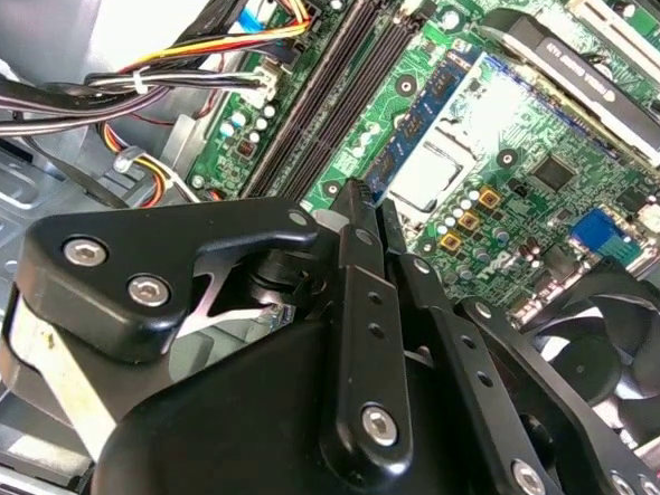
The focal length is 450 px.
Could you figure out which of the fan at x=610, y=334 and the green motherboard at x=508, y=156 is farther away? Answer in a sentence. Of the fan at x=610, y=334 and the green motherboard at x=508, y=156, the more remote from the camera is the green motherboard.
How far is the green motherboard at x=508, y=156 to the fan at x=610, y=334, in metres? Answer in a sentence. A straight line from the green motherboard at x=508, y=156 to the fan at x=610, y=334 would be 0.111 m long.
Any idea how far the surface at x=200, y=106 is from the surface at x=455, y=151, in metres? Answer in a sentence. The vector from the surface at x=200, y=106 to the surface at x=455, y=151 has a length of 0.156 m.
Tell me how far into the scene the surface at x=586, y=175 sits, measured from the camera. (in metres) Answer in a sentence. Seen from the camera, the surface at x=586, y=175 lies at a depth of 0.265 m.
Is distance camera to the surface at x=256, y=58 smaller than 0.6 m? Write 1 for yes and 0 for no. 1
